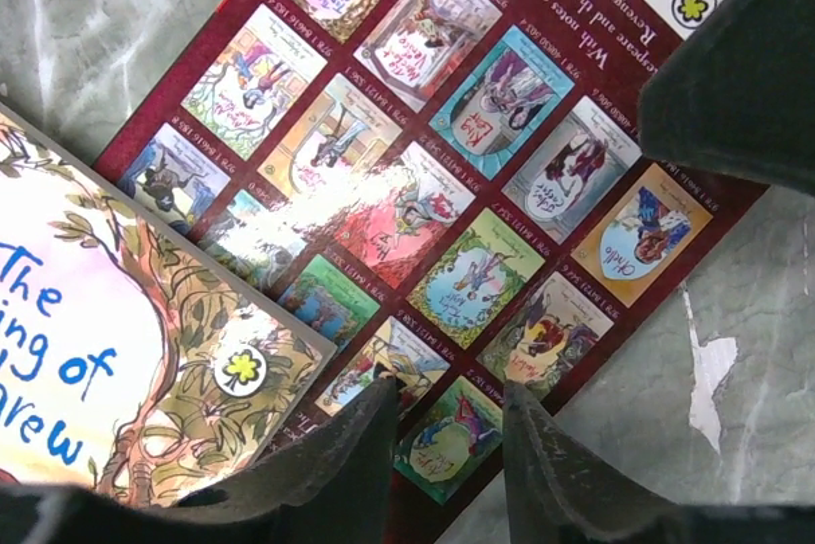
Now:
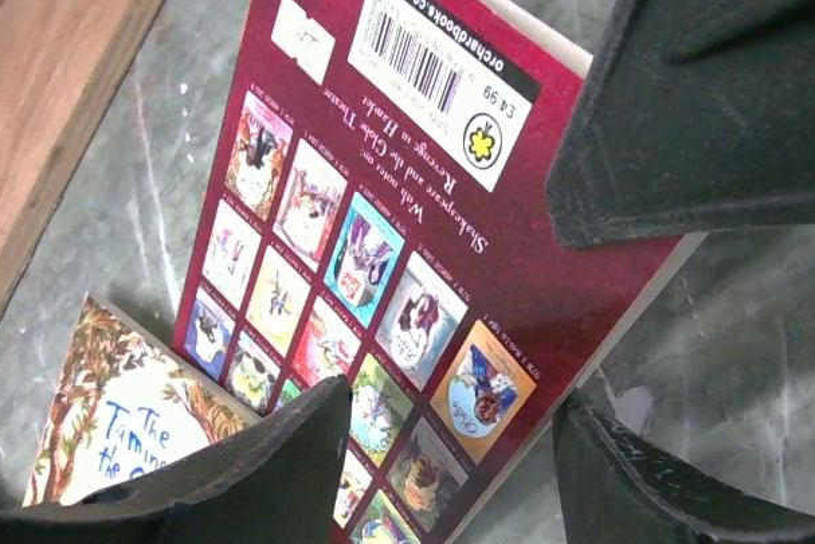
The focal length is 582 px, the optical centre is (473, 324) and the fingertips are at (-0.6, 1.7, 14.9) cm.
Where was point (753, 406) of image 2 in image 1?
out of view
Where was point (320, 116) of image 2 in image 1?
out of view
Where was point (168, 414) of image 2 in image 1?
[65, 263]
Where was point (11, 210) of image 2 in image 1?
out of view
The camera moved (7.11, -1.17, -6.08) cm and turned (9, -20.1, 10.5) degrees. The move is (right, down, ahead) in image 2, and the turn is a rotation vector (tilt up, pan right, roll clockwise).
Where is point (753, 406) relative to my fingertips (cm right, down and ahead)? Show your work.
Match in image 1: out of view, so can't triangulate
Depth ≈ 17.9 cm
Right of the camera = (x − centre x) × depth / focal length = (753 − 473) × 17.9 / 582 = 8.6 cm
Down from the camera = (y − centre y) × depth / focal length = (406 − 324) × 17.9 / 582 = 2.5 cm
From the fingertips = (right, down, depth) − fingertips = (8.6, 2.5, 17.9) − (-0.6, 1.7, 14.9) = (9.2, 0.8, 3.0) cm
Between the fingers? no
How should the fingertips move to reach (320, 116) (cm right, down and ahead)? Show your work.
Match in image 1: out of view, so can't triangulate
Depth ≈ 15.1 cm
Right of the camera = (x − centre x) × depth / focal length = (320 − 473) × 15.1 / 582 = -4.0 cm
Down from the camera = (y − centre y) × depth / focal length = (116 − 324) × 15.1 / 582 = -5.4 cm
From the fingertips = (right, down, depth) − fingertips = (-4.0, -5.4, 15.1) − (-0.6, 1.7, 14.9) = (-3.4, -7.1, 0.2) cm
Between the fingers? no
